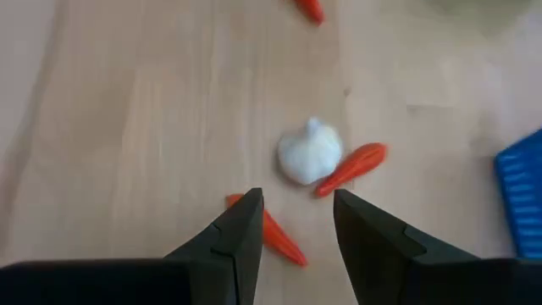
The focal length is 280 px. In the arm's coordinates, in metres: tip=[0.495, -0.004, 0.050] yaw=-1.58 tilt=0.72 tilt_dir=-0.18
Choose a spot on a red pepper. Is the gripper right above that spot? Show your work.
Red pepper: at (278, 235)
Spot straight below the gripper: (276, 217)
Offset right in the image ≈ 0.000 m
Offset up in the image ≈ -0.011 m
Image right, in the arm's axes = (cos(yaw), sin(yaw)) = (cos(-1.58), sin(-1.58)) = (-0.009, -1.000)
Image up, in the arm's axes = (-sin(yaw), cos(yaw)) = (1.000, -0.009)
Move = offset right × image right + offset up × image up = 0.000 × (-0.009, -1.000) + (-0.011) × (1.000, -0.009) = (-0.011, 0.000) m
New position = tip + move = (0.495, -0.004) + (-0.011, 0.000) = (0.484, -0.004) m
Length of the move = √((-0.011)² + 0.000²) = 0.011 m
Lined up (within 0.02 m)? 0.011 < 0.02, so yes
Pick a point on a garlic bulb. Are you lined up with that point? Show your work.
Garlic bulb: at (309, 152)
Spot straight below the gripper: (276, 217)
Offset right in the image ≈ 0.014 m
Offset up in the image ≈ 0.031 m
Image right, in the arm's axes = (cos(yaw), sin(yaw)) = (cos(-1.58), sin(-1.58)) = (-0.009, -1.000)
Image up, in the arm's axes = (-sin(yaw), cos(yaw)) = (1.000, -0.009)
Move = offset right × image right + offset up × image up = 0.014 × (-0.009, -1.000) + 0.031 × (1.000, -0.009) = (0.031, -0.014) m
New position = tip + move = (0.495, -0.004) + (0.031, -0.014) = (0.526, -0.018) m
Length of the move = √(0.031² + (-0.014)²) = 0.034 m
Lined up (within 0.02 m)? 0.034 ≥ 0.02, so no
